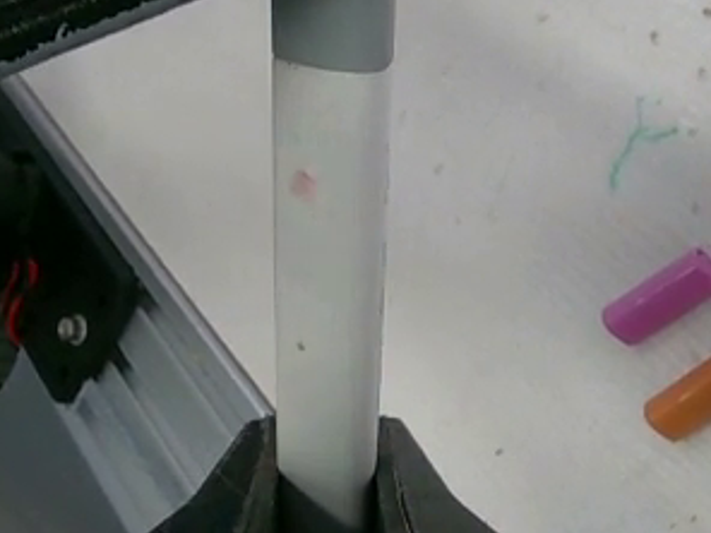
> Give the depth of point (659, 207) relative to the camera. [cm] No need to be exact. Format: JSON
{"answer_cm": 26}
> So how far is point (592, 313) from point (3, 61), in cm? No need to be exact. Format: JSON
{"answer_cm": 21}
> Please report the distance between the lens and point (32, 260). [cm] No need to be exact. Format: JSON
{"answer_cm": 43}
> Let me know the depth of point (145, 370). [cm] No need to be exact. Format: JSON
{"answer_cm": 39}
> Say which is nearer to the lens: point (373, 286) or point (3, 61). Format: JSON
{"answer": "point (3, 61)"}
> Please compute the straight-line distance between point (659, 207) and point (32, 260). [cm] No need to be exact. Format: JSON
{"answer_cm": 29}
